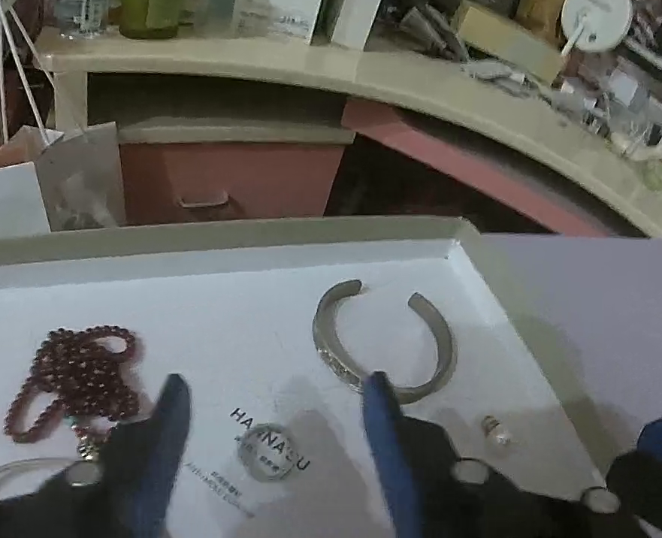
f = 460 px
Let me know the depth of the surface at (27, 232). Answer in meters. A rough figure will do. 0.39 meters from the camera.
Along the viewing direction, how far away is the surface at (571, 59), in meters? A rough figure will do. Depth: 0.75 meters.
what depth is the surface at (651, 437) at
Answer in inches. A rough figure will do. Looks like 5 inches.
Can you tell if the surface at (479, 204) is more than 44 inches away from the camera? no
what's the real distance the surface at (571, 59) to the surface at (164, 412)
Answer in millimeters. I get 948 millimeters.
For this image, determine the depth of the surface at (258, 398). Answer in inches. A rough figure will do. Approximately 7 inches.
